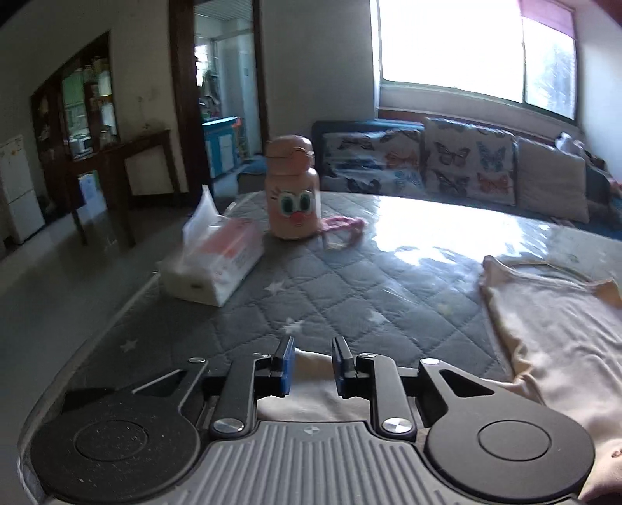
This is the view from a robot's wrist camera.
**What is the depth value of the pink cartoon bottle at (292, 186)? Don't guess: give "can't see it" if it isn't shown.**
approximately 39.1 cm

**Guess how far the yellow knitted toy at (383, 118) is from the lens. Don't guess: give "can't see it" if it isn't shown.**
can't see it

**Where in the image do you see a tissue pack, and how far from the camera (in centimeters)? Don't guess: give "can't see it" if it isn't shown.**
(214, 260), 30.1 cm

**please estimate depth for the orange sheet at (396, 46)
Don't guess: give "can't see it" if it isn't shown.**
can't see it

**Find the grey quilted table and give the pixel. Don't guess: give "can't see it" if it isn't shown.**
(331, 287)

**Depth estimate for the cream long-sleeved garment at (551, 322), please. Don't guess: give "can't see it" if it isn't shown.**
approximately 26.1 cm

